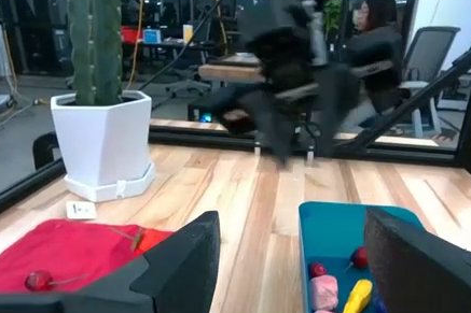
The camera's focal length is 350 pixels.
> Check which is nearer my gripper tips — the cherry at pixel column 317, row 271 or the red cloth at pixel column 75, row 250. Format: JSON
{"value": "cherry"}
> How far do the arm's fingertips sit from the white pot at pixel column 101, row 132? (in centimeters) Format: JSON
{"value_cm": 42.6}
